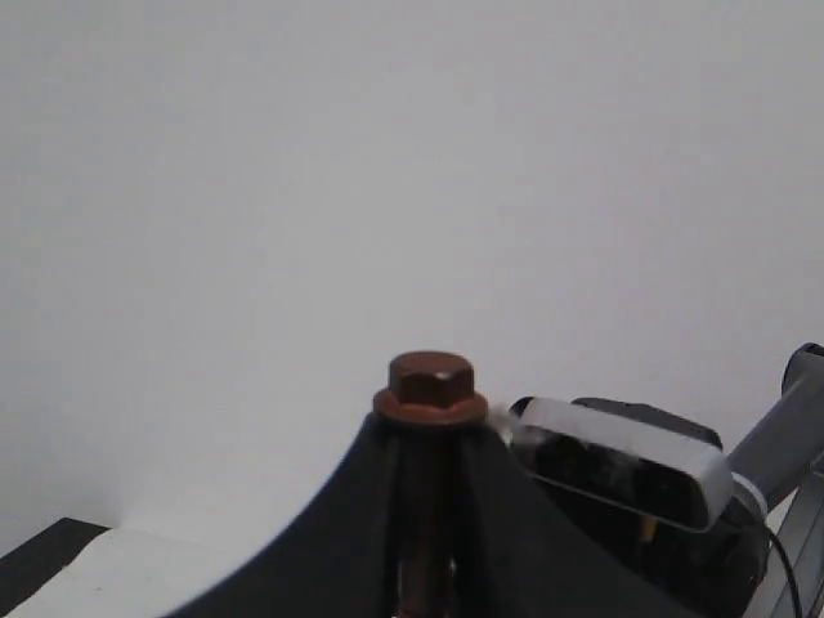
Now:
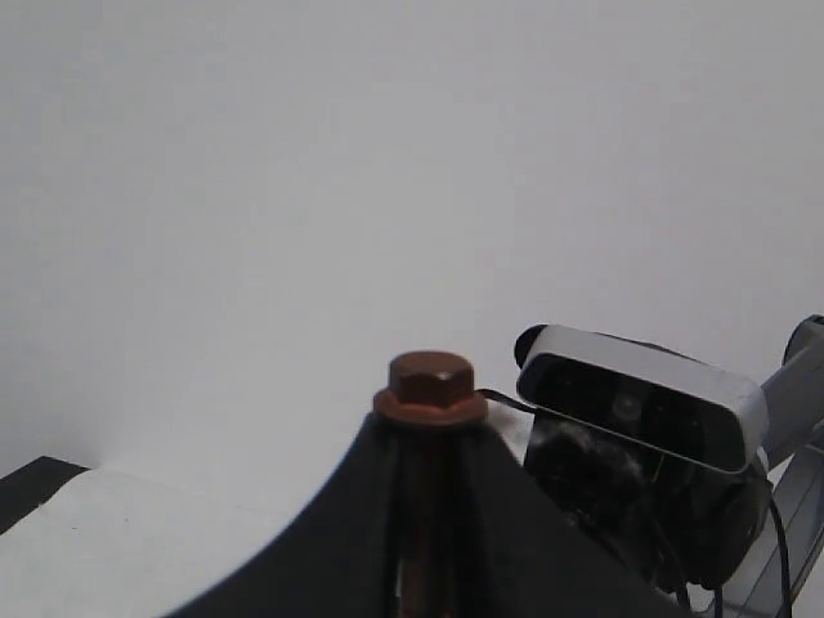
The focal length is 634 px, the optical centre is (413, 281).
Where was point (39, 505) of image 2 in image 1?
[62, 567]
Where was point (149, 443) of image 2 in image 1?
[168, 500]
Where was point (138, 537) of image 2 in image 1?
[160, 595]
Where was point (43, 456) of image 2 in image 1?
[64, 518]
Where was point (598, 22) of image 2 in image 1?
[581, 79]
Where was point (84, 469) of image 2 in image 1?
[105, 529]
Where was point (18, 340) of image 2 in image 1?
[39, 404]
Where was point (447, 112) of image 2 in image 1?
[444, 168]
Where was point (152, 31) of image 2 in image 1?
[162, 106]
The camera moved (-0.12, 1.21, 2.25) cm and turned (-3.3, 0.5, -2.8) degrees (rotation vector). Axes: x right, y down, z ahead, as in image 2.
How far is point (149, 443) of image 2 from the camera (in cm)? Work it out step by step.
Match in image 1: (168, 500)
Lens distortion: small
Corrected for the turn = (168, 500) rotated by (3.3, -0.5, 2.8) degrees = (157, 448)
Shift in x = 157 - 149 = 8 px, too small to triangulate
Depth by eye: about 75.1 cm
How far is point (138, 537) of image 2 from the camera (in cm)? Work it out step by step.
Match in image 1: (160, 595)
Lens distortion: small
Corrected for the turn = (160, 595) rotated by (3.3, -0.5, 2.8) degrees = (146, 539)
Shift in x = 146 - 138 = 8 px, too small to triangulate
Depth by eye: about 69.5 cm
